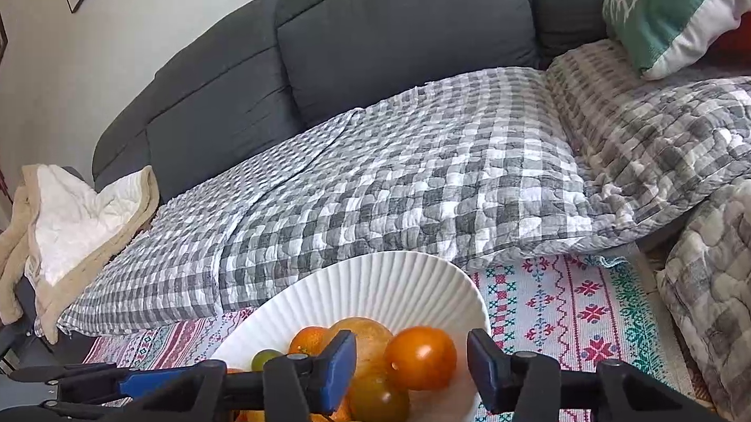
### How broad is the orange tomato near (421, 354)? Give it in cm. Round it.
3 centimetres

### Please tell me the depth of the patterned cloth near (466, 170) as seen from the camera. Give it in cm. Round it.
31 centimetres

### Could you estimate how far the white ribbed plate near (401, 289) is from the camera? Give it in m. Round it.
0.25 metres

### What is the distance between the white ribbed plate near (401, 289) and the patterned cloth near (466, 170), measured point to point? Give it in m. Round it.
0.12 metres

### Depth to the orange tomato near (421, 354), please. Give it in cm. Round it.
17 centimetres

